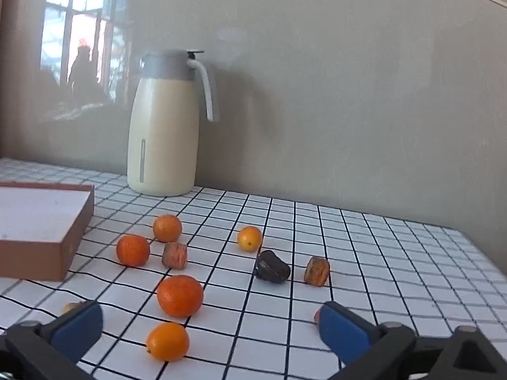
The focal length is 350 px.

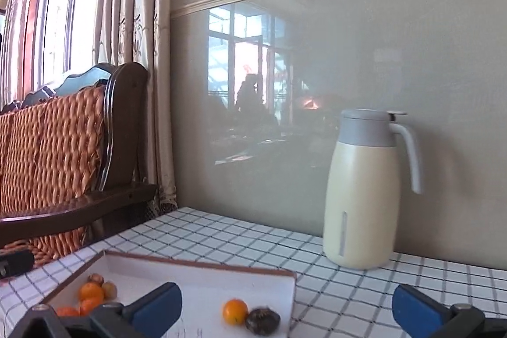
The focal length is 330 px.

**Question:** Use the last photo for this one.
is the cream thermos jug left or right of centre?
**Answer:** right

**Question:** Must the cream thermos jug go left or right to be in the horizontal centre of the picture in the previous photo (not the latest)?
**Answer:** right

